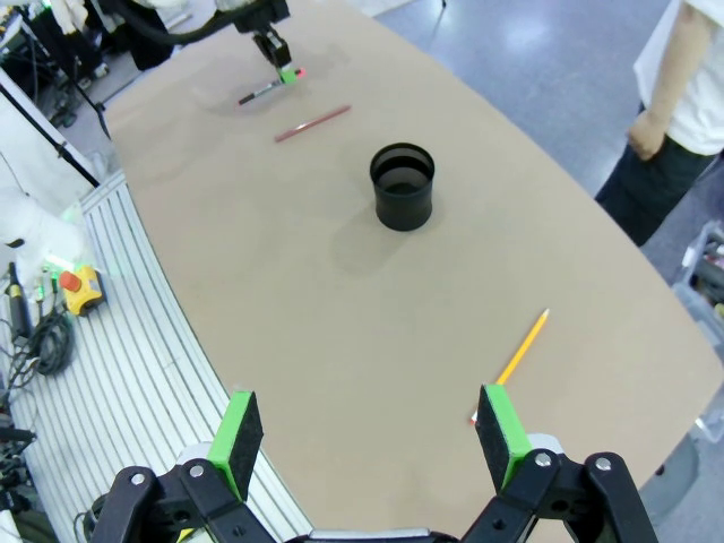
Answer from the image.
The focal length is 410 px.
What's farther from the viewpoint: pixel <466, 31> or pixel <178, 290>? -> Pixel <466, 31>.
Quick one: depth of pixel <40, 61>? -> 2145 millimeters.
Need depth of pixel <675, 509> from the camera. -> 920 millimeters.
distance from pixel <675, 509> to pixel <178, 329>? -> 1550 millimeters.
